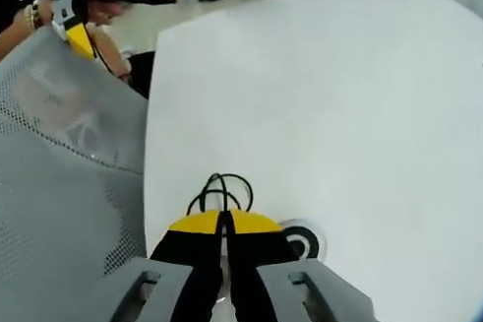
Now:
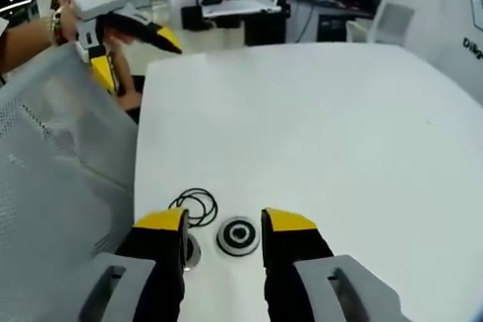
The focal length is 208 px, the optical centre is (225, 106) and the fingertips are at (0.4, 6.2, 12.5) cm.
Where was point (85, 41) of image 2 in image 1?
[59, 17]
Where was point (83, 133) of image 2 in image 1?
[81, 122]
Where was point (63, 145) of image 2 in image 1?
[57, 140]
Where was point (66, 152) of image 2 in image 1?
[59, 149]
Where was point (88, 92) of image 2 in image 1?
[77, 74]
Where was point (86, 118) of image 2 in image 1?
[82, 105]
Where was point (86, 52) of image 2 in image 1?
[61, 28]
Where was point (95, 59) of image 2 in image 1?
[71, 30]
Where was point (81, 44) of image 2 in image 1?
[56, 22]
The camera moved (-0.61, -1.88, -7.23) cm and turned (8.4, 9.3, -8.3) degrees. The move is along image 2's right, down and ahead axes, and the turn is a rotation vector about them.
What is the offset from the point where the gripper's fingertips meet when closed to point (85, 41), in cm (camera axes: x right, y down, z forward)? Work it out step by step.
In image 1: (59, 17)
Lens distortion: too large to triangulate
Estimated depth ≈ 21.5 cm
Right of the camera ≈ -18.0 cm
Down from the camera ≈ -8.3 cm
From the fingertips = (right, down, depth) − fingertips = (-18.0, -8.3, 21.5) − (0.4, 6.2, 12.5) = (-18.4, -14.5, 9.0) cm
Between the fingers? no
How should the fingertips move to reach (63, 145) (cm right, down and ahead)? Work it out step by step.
In image 1: (57, 140)
Lens distortion: too large to triangulate
Estimated depth ≈ 19.7 cm
Right of the camera ≈ -20.0 cm
Down from the camera ≈ 4.8 cm
From the fingertips = (right, down, depth) − fingertips = (-20.0, 4.8, 19.7) − (0.4, 6.2, 12.5) = (-20.4, -1.4, 7.2) cm
Between the fingers? no
